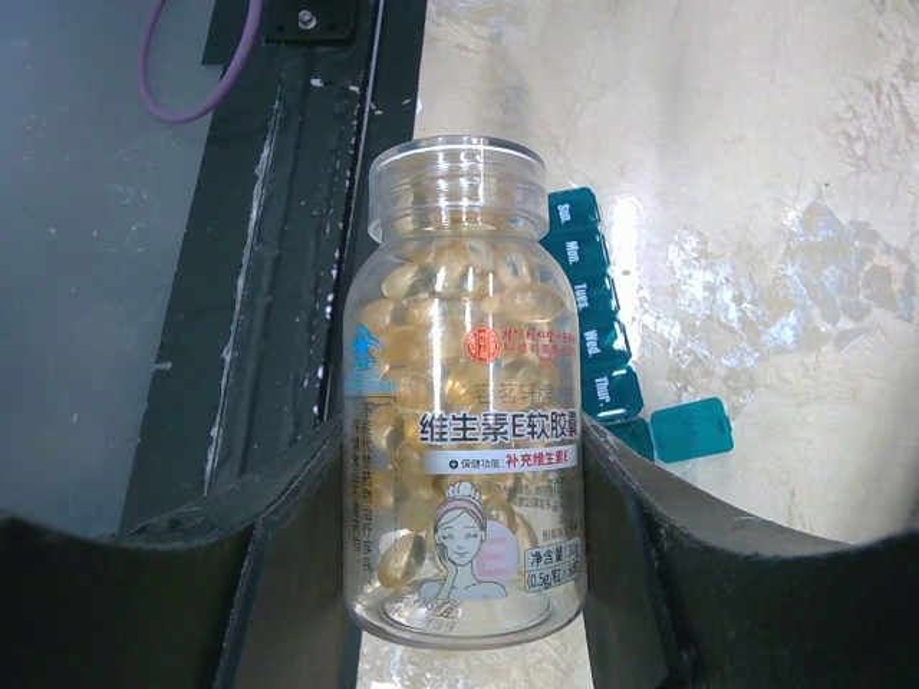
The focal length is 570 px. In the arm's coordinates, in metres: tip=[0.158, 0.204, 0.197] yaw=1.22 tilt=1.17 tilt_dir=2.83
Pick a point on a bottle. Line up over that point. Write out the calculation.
Bottle: at (464, 488)
Going straight down, the gripper lands at: (465, 421)
Offset right in the image ≈ 0.005 m
Offset up in the image ≈ -0.020 m
Image right, in the arm's axes = (cos(yaw), sin(yaw)) = (cos(1.22), sin(1.22)) = (0.344, 0.939)
Image up, in the arm's axes = (-sin(yaw), cos(yaw)) = (-0.939, 0.344)
Move = offset right * image right + offset up * image up = 0.005 * (0.344, 0.939) + (-0.020) * (-0.939, 0.344) = (0.020, -0.002) m
Goal = tip + move = (0.158, 0.204) + (0.020, -0.002) = (0.178, 0.202) m
Distance to move = sqrt(0.020^2 + (-0.002)^2) = 0.02010 m
Lined up before moving (within 0.02 m)? 0.02010 >= 0.02, so no
